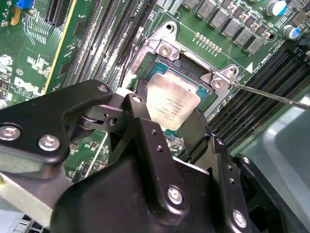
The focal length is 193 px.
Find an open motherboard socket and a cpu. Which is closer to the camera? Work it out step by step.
Open motherboard socket: at (167, 48), depth ~ 13.1 cm
Cpu: at (172, 100), depth ~ 15.2 cm
Comparison: 13.1 < 15.2
Answer: open motherboard socket
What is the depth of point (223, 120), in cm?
16.5
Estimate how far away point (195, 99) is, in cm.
15.0
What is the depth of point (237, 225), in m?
0.07
